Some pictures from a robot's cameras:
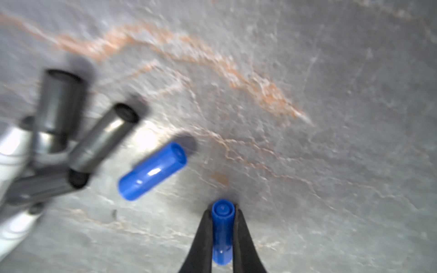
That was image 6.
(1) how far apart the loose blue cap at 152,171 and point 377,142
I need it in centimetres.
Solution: 11.8 cm.
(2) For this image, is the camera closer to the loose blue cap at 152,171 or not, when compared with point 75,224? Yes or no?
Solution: Yes.
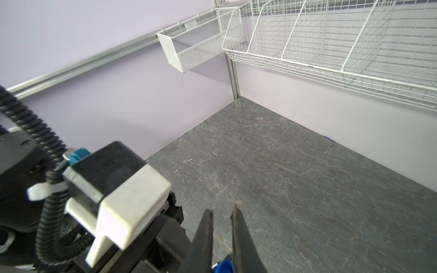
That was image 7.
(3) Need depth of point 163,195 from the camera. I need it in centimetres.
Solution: 8.9 cm.
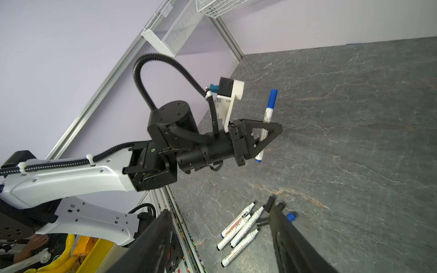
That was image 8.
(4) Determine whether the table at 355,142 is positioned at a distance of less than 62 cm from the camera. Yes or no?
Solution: Yes.
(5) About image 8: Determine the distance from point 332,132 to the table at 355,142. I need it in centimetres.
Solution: 4.7 cm.
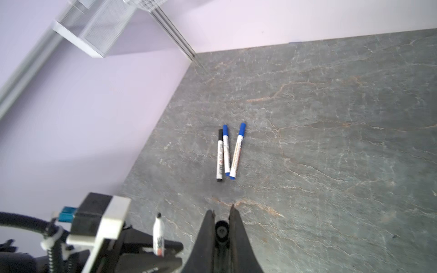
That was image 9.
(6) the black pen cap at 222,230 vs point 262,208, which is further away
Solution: Point 262,208.
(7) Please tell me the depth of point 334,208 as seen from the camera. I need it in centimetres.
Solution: 25.2 cm.
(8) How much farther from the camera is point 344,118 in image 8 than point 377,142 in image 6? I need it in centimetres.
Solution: 27.3 cm.
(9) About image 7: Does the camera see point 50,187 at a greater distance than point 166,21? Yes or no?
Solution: No.
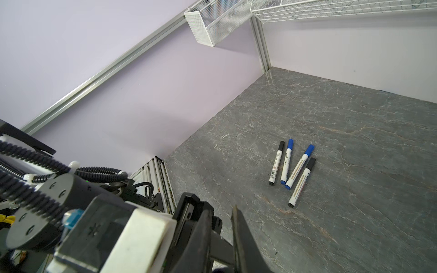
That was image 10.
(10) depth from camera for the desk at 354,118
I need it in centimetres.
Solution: 43.7 cm.
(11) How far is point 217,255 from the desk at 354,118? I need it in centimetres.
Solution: 51.0 cm.
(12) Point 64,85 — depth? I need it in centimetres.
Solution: 49.2 cm.
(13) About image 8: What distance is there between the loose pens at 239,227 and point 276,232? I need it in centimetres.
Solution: 34.3 cm.
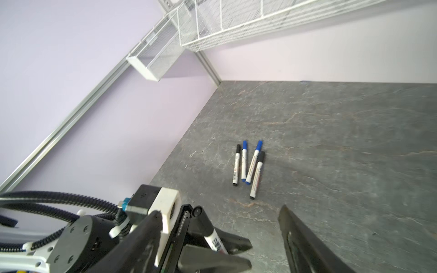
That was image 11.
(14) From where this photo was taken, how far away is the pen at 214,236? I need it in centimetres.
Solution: 17.1 cm.
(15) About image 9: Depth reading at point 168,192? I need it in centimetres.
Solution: 47.3 cm.
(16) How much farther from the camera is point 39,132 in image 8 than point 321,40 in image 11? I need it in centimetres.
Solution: 8.5 cm.
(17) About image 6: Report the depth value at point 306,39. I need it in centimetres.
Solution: 6.7 cm.
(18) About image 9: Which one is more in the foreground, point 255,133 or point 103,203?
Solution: Point 103,203.
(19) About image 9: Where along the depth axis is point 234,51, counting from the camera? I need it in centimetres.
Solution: 57.4 cm.
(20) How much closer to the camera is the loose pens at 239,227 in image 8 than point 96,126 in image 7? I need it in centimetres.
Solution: 17.4 cm.
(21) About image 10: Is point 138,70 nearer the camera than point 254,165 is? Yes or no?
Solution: No.
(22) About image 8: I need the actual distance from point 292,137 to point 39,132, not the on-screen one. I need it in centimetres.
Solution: 79.8 cm.
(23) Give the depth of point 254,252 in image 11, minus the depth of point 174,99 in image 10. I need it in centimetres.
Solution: -30.8 cm.
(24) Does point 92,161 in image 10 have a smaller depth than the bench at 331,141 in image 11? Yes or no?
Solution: No.
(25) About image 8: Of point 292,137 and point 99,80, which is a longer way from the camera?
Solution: Point 99,80.
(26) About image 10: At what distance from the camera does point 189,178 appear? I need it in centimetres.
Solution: 57.7 cm.
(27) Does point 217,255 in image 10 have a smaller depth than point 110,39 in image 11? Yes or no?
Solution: Yes.
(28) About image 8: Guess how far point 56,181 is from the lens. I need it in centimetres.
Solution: 24.3 cm.
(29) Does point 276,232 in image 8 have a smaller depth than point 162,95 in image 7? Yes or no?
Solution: Yes.
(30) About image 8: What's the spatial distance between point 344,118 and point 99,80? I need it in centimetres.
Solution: 76.1 cm.
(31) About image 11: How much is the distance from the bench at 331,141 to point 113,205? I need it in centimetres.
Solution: 46.5 cm.
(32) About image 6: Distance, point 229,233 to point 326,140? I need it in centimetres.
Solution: 7.1 cm.
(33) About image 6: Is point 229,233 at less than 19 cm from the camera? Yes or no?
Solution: Yes.
